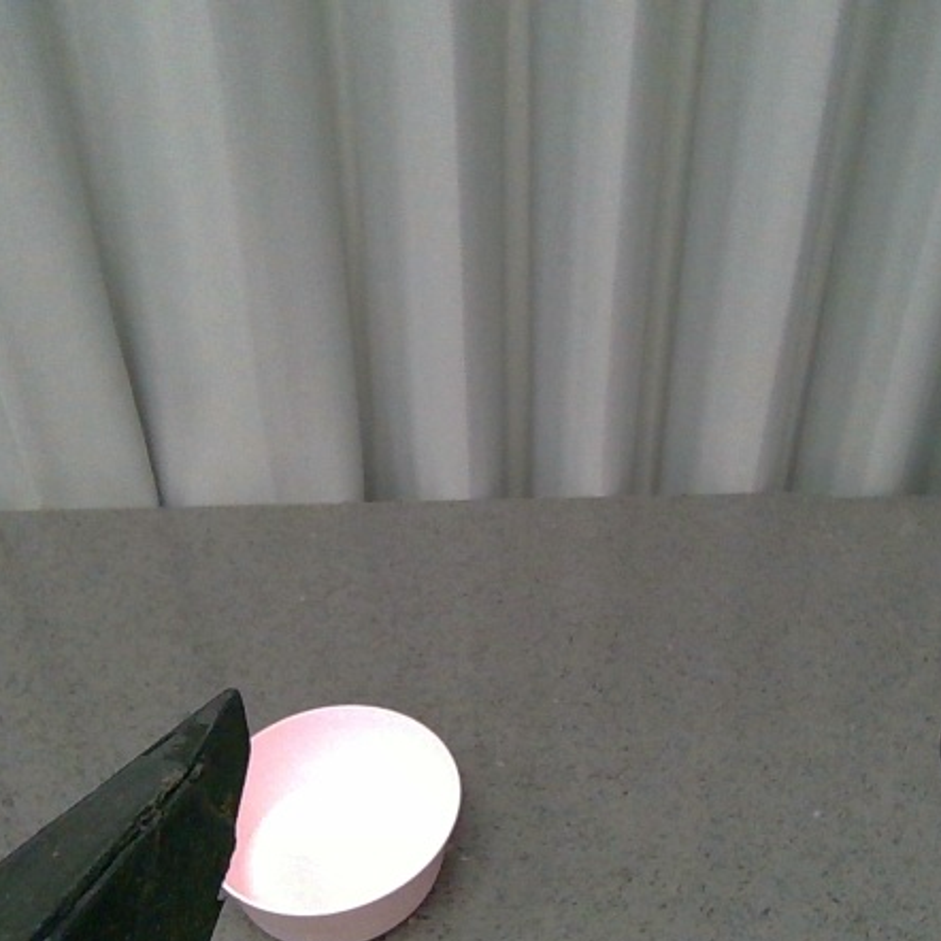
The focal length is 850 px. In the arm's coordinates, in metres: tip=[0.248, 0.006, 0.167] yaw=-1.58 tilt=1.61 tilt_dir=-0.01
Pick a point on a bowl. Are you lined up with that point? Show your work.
Bowl: at (350, 803)
Spot straight below the gripper: below the image
Offset right in the image ≈ -0.097 m
Offset up in the image ≈ 0.248 m
Image right, in the arm's axes = (cos(yaw), sin(yaw)) = (cos(-1.58), sin(-1.58)) = (-0.009, -1.000)
Image up, in the arm's axes = (-sin(yaw), cos(yaw)) = (1.000, -0.009)
Move = offset right * image right + offset up * image up = -0.097 * (-0.009, -1.000) + 0.248 * (1.000, -0.009) = (0.249, 0.095) m
Target = tip + move = (0.248, 0.006) + (0.249, 0.095) = (0.497, 0.101) m
Length of the move = sqrt(0.249^2 + 0.095^2) = 0.267 m
Lined up (within 0.02 m)? 0.267 >= 0.02, so no
